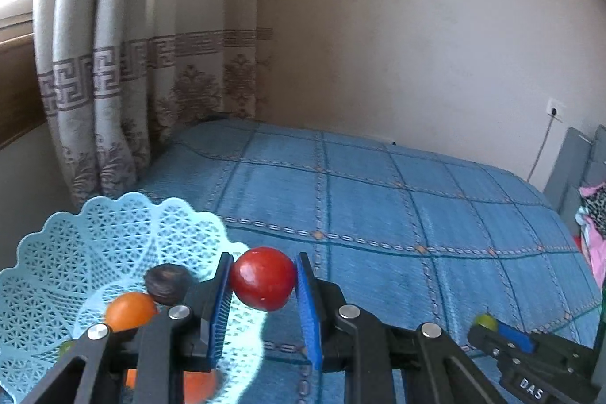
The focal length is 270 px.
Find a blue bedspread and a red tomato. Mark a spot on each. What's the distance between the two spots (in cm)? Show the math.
Blue bedspread: pixel (420, 237), depth ≈ 28.8 cm
Red tomato: pixel (263, 277), depth ≈ 10.4 cm
Offset across the image ≈ 19.2 cm
Depth offset = 28.8 − 10.4 = 18.4 cm
Total distance = √(offset across the image² + depth offset²) = √(19.2² + 18.4²) = 26.6 cm
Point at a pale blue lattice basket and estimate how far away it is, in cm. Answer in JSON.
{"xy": [93, 255], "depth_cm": 21.3}
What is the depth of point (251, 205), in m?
0.313
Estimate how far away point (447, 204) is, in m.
0.344
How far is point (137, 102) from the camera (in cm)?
30.0
